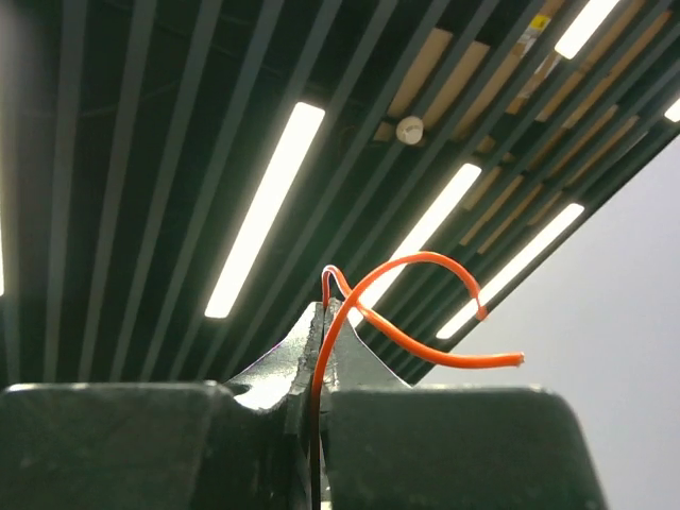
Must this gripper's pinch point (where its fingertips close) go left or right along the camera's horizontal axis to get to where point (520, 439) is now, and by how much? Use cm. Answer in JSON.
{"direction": "right", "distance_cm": 1.9}

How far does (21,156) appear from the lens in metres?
1.277

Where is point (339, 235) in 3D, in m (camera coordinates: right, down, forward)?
(-0.010, -0.090, 1.681)

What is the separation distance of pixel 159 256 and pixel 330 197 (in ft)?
2.638

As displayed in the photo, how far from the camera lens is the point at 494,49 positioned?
1291mm

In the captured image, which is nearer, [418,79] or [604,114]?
[418,79]

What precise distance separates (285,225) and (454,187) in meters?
0.679

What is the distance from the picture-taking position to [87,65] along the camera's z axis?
1.122 meters

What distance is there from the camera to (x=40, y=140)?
49.33 inches

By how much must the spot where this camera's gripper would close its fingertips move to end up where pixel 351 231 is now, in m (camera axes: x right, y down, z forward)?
(0.043, -0.129, 1.585)

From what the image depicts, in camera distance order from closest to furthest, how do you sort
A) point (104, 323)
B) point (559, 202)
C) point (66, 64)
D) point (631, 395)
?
point (631, 395) → point (66, 64) → point (559, 202) → point (104, 323)

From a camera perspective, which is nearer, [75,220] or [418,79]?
[418,79]

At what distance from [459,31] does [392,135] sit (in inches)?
14.39

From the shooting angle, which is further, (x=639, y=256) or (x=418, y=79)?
(x=418, y=79)

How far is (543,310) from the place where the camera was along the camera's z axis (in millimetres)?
747

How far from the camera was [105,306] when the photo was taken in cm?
199.5

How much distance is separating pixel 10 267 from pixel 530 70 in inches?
77.76

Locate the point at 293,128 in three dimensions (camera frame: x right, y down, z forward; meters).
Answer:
(-0.147, -0.395, 1.274)

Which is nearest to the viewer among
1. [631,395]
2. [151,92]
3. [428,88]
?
[631,395]

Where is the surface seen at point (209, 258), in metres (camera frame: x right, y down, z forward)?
(-0.569, 0.004, 1.807)

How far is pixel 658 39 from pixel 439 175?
901 mm

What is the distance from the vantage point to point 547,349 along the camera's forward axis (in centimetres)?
71.7

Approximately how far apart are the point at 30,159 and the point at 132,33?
576mm

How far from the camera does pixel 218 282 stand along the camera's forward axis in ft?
5.699

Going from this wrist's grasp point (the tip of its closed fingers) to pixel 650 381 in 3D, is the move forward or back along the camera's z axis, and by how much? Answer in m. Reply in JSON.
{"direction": "forward", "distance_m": 0.402}

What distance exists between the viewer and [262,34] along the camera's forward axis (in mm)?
1119

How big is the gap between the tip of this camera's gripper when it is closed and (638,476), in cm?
60.7
